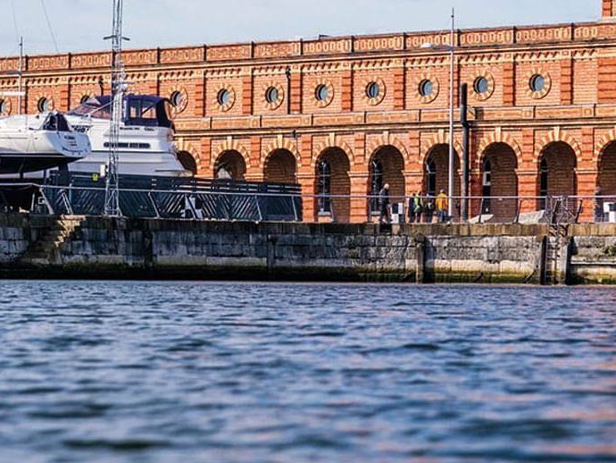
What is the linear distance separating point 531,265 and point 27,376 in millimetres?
33345

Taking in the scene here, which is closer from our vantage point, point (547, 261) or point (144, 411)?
point (144, 411)

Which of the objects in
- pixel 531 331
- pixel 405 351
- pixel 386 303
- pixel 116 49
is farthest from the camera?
pixel 116 49

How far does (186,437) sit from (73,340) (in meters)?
9.92

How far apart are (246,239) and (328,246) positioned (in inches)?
93.6

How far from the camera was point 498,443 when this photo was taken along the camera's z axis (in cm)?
1229

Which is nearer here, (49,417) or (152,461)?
(152,461)

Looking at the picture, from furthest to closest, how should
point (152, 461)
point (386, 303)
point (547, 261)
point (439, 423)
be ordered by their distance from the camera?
point (547, 261) → point (386, 303) → point (439, 423) → point (152, 461)

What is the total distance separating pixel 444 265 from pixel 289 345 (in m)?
28.7

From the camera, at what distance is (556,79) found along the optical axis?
77.8 m

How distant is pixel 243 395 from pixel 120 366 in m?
3.17

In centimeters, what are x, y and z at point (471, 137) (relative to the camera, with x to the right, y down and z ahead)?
(719, -412, 7900)

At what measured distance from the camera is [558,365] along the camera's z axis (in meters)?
18.9

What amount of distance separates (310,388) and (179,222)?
3279cm

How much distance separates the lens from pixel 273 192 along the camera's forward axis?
58.7 meters

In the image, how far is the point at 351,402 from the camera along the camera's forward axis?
14.9 meters

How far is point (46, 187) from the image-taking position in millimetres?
51783

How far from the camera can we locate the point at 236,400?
15.0 meters

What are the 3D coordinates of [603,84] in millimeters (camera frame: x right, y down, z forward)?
(12665, -6270, 76786)

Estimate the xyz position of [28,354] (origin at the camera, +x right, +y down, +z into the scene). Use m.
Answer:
(-3.02, 1.32, 19.74)

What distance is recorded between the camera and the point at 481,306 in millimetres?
34691

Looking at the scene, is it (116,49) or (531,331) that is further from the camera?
(116,49)

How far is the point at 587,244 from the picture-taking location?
4937 cm
